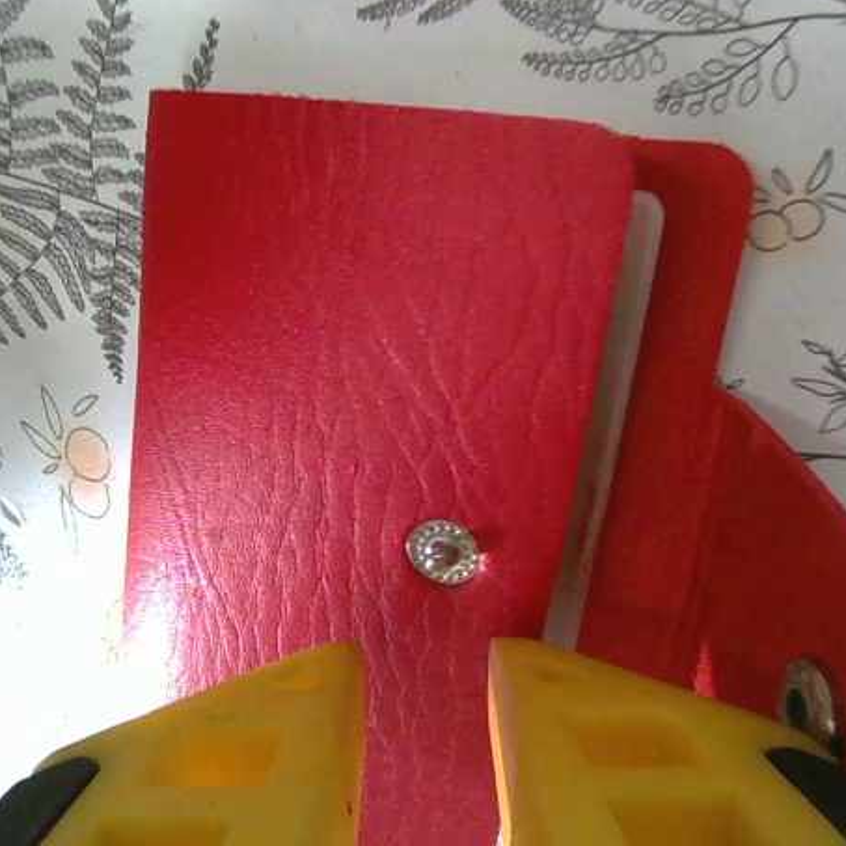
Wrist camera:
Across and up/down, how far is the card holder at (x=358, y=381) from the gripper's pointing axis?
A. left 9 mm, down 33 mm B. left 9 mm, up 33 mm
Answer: B
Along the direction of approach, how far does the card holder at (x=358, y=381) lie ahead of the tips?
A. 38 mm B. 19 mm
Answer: B
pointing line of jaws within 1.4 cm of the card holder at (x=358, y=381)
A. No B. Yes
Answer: A
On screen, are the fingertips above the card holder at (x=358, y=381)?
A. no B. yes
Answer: A
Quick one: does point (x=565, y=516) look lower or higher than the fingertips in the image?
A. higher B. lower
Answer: A
